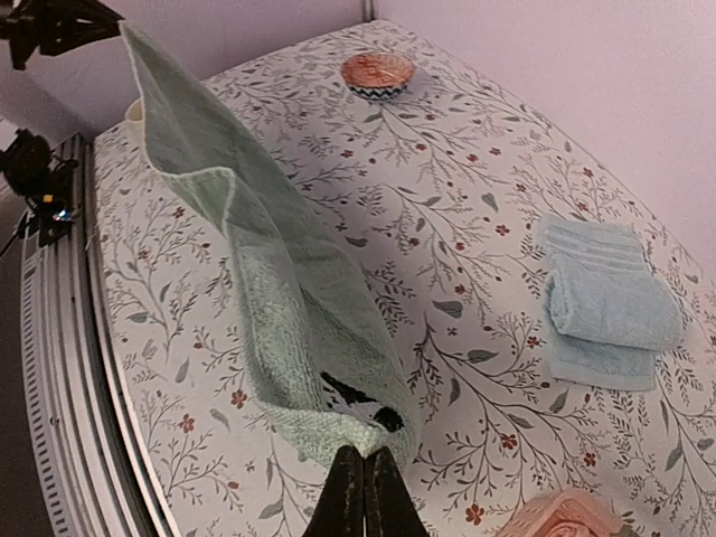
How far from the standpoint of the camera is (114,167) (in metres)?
0.557

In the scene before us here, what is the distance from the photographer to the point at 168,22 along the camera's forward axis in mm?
590

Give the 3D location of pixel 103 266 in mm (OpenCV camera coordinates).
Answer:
(-355, 1, 447)

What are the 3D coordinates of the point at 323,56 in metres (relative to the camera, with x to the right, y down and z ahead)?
(-0.072, -0.418, 0.682)

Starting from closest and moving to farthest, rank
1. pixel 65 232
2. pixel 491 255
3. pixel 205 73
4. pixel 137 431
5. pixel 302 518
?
1. pixel 302 518
2. pixel 137 431
3. pixel 491 255
4. pixel 65 232
5. pixel 205 73

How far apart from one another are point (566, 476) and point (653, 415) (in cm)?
12.5

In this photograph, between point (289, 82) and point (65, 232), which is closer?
point (65, 232)

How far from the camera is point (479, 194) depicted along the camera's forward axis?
18.37 inches

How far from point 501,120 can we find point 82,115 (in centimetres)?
82.9

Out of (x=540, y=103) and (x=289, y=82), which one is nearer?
(x=540, y=103)

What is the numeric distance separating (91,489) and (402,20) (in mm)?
984

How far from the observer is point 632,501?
0.852 ft

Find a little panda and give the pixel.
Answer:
(358, 403)

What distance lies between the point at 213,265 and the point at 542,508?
422mm

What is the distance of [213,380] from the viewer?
1.185ft

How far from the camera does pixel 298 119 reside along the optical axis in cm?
57.0

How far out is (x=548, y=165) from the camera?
48.9 cm

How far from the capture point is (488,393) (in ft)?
1.111
